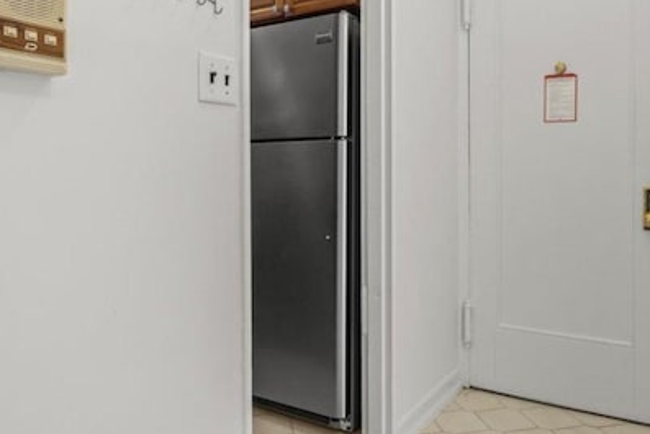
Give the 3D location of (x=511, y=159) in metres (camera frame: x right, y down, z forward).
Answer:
(0.86, -0.27, 2.51)

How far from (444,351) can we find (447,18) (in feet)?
5.02

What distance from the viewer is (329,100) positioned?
7.12ft

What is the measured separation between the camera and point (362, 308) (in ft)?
7.12

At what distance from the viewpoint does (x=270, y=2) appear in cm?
243

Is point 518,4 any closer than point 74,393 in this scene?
No

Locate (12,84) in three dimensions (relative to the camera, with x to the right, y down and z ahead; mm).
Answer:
(-513, -221, 947)

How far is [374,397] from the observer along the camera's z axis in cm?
214

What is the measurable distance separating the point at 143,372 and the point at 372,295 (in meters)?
1.06

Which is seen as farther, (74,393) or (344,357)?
(344,357)

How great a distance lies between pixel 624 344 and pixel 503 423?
0.61m

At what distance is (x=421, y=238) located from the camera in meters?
2.32

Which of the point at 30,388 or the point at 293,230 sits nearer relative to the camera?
the point at 30,388

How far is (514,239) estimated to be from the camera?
2530mm

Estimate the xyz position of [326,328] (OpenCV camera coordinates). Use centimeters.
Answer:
(1, 44, 227)

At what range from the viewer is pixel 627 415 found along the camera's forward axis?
2.32 m

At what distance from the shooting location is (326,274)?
2.25 metres

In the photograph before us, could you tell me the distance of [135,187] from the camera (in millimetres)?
1165

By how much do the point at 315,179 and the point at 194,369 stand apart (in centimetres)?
108

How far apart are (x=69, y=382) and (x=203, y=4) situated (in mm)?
837

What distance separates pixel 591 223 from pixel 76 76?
6.81 ft
